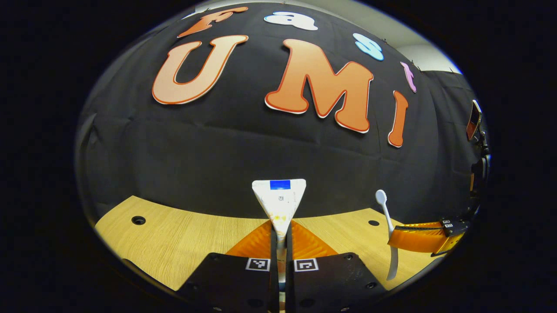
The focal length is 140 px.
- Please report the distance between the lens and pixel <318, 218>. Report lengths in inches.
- 19.6 in
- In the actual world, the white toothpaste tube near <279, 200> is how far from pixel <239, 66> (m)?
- 0.417 m
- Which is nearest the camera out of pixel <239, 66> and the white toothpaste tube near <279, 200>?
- The white toothpaste tube near <279, 200>
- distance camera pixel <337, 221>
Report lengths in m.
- 0.483 m
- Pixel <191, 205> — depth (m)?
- 0.396 m
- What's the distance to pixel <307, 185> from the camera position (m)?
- 0.460 m
